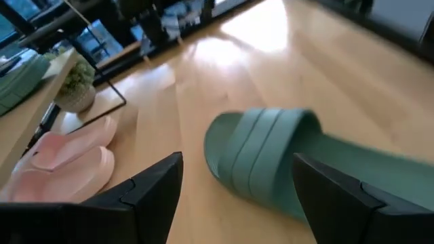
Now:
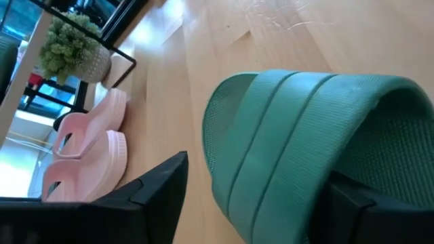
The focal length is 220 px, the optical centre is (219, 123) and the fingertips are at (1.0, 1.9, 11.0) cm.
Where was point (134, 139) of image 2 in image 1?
[121, 157]
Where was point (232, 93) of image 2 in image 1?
[228, 120]
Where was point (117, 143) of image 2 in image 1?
[108, 156]
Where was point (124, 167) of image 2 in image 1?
[109, 177]
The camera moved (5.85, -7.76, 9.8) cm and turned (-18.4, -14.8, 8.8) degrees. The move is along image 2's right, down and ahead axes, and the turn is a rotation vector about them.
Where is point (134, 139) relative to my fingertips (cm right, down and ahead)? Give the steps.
Match in image 1: (121, 157)
Lens distortion: small
Without the rotation = (121, 157) rotated by (18.4, 14.8, -8.8) degrees = (184, 95)
Disparity in x = 184 - 134 = 50 px
Pixels from centre = 184 - 219 = -35 px
Depth = (focal length × move right - pixels from centre × move ahead) / disparity = (220 × 5.85 - (-35) × 9.8) / 50 = (1287 - (-343)) / 50 = 1630 / 50 = 32.6 cm
Right of the camera = (x - centre x) × depth / focal length = (134 - 219) × 32.6 / 220 = -12.6 cm
Down from the camera = (y - centre y) × depth / focal length = (139 - 123) × 32.6 / 220 = 2.4 cm
From the fingertips = (right, down, depth) - fingertips = (-12.6, 2.4, 32.6) - (1.0, 1.9, 11.0) = (-13.6, 0.5, 21.6) cm
Would closing now pinch that exact spot? no
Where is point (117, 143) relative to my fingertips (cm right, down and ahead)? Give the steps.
Match in image 1: (108, 156)
Lens distortion: small
Without the rotation = (108, 156) rotated by (18.4, 14.8, -8.8) degrees = (173, 96)
Disparity in x = 173 - 117 = 56 px
Pixels from centre = 173 - 219 = -46 px
Depth = (focal length × move right - pixels from centre × move ahead) / disparity = (220 × 5.85 - (-46) × 9.8) / 56 = (1287 - (-450.8)) / 56 = 1737.8 / 56 = 31.0 cm
Right of the camera = (x - centre x) × depth / focal length = (117 - 219) × 31.0 / 220 = -14.4 cm
Down from the camera = (y - centre y) × depth / focal length = (143 - 123) × 31.0 / 220 = 2.8 cm
From the fingertips = (right, down, depth) - fingertips = (-14.4, 2.8, 31.0) - (1.0, 1.9, 11.0) = (-15.4, 0.9, 20.0) cm
Would closing now pinch that exact spot? no
